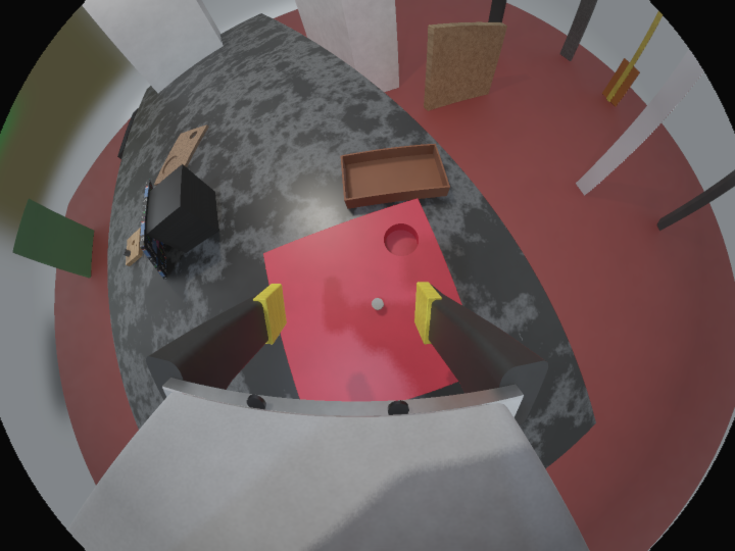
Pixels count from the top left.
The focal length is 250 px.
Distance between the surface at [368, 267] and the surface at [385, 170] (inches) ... 6
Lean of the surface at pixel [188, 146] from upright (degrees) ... 89
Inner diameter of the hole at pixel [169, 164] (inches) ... 2
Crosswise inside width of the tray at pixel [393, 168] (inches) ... 3
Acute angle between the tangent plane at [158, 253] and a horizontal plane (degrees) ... 57
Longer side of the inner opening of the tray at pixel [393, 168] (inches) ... 5
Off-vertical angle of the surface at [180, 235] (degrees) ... 0
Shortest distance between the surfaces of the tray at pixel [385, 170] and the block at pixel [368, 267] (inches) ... 1
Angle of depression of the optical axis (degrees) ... 76
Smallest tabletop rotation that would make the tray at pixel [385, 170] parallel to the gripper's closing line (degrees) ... 6
